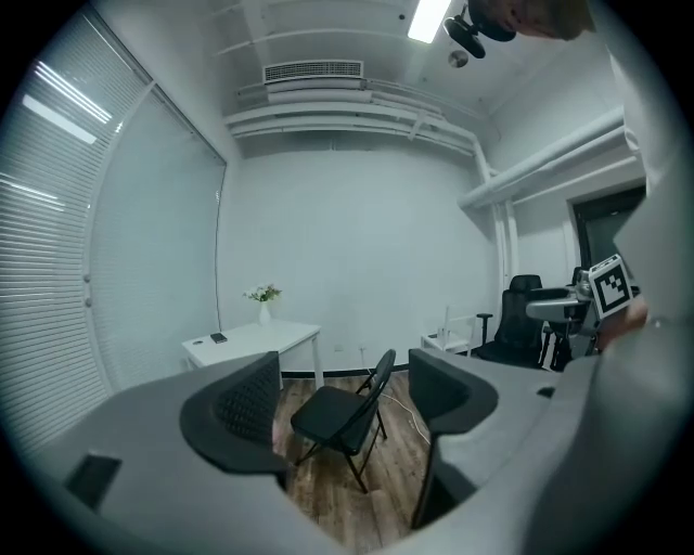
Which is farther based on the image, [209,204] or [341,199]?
[341,199]

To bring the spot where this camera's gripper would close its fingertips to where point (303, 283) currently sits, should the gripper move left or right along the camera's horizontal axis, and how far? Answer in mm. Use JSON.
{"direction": "left", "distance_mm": 443}

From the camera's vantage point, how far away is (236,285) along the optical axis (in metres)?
1.59

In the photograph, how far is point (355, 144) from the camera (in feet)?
5.55

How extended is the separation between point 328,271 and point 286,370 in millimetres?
1213

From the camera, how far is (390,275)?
172.0 centimetres

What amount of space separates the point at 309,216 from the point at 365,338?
1.45 metres

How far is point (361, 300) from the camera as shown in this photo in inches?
66.80

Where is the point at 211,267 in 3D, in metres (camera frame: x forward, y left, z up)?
(1.254, 1.220, 0.072)

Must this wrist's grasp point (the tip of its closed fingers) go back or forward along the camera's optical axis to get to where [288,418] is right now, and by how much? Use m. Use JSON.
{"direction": "forward", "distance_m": 0.934}

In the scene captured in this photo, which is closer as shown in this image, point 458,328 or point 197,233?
point 197,233

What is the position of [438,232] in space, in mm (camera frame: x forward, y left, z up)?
(1769, -1116, 510)

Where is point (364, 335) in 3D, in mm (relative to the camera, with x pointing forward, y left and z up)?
(1702, -212, -657)

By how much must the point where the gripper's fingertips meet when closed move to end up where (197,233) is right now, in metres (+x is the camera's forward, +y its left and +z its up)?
(0.948, 1.225, 0.397)

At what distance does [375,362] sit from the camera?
1.71 meters

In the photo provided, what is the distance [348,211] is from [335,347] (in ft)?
4.82

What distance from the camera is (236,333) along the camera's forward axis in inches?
40.42

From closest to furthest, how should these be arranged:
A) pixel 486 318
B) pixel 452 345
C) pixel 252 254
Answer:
pixel 486 318 < pixel 452 345 < pixel 252 254

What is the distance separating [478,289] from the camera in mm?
1818

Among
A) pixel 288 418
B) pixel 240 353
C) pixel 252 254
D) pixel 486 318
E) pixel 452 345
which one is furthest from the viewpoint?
pixel 252 254

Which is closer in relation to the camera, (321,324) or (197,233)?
(197,233)

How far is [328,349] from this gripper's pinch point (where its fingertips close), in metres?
1.75

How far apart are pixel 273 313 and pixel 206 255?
2.855 ft

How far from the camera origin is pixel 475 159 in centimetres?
158.0

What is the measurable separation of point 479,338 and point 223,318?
10.370 ft

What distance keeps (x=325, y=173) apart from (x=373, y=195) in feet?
1.95

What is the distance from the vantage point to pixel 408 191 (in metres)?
1.74
